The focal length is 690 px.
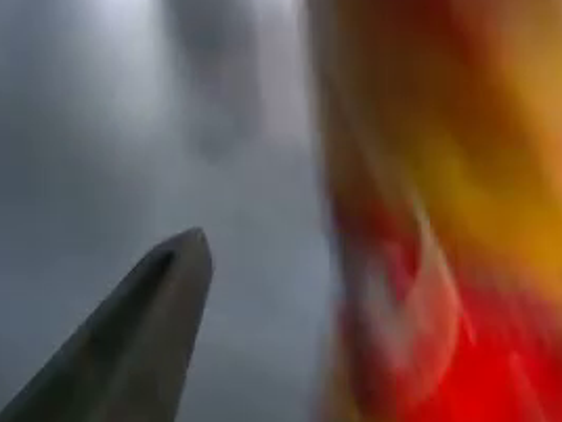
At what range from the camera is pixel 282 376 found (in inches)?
8.91

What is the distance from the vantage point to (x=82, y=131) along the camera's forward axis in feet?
1.060

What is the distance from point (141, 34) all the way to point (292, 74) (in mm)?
86

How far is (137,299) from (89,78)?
26.9 centimetres

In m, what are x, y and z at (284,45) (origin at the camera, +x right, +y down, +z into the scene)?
(0.004, -0.085, 0.370)

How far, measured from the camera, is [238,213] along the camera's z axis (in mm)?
277

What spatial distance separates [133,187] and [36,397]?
0.209 m

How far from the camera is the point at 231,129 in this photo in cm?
31.7

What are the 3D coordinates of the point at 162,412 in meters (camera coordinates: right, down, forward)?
(-0.017, 0.030, 0.103)

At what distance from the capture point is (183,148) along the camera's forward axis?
1.013ft

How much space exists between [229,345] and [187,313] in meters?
0.123

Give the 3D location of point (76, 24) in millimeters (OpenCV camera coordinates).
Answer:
(-101, -94, 391)

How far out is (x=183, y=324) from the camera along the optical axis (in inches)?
4.41

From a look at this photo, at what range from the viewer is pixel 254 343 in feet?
0.769

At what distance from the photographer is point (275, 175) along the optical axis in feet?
0.957

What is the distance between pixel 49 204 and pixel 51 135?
46 millimetres

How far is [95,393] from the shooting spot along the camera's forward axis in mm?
87
